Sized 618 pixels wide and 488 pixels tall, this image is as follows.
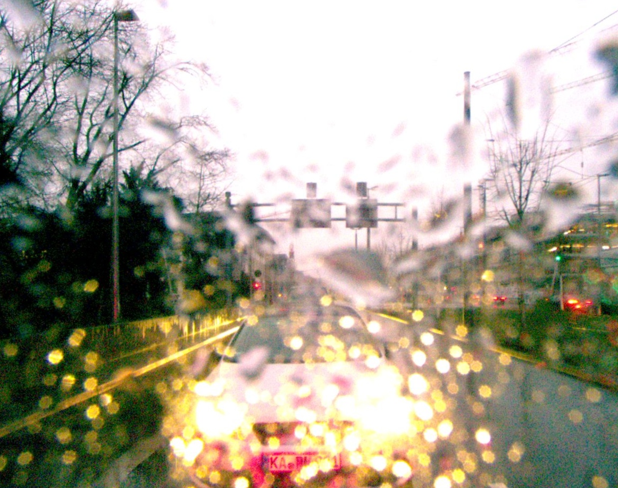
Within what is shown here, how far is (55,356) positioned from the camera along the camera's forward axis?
8.40 meters

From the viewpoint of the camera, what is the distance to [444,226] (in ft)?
77.5

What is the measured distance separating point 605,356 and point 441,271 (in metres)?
13.4

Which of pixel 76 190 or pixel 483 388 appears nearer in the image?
pixel 483 388

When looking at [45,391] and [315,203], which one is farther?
[315,203]

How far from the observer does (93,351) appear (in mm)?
9777

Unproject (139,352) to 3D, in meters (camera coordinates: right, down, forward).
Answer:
(-4.35, 2.80, 12.26)

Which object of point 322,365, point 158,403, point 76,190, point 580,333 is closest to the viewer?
point 322,365

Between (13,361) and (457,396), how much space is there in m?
6.78

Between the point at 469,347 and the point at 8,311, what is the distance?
11229mm

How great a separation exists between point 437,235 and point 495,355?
1273 centimetres

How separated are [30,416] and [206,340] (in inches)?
400

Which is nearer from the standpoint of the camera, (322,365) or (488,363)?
(322,365)

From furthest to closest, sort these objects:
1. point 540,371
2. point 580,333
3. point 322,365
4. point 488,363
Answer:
point 580,333, point 488,363, point 540,371, point 322,365

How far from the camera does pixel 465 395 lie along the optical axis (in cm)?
747

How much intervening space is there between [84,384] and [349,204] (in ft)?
71.8

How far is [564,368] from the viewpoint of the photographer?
343 inches

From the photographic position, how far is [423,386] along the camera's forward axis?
814 cm

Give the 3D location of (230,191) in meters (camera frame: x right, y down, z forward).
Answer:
(-5.13, -3.35, 32.64)

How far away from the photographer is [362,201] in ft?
96.8

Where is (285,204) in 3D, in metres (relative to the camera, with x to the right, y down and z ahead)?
(-1.38, -2.25, 29.13)

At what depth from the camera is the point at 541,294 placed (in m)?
71.3

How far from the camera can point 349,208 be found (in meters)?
29.4
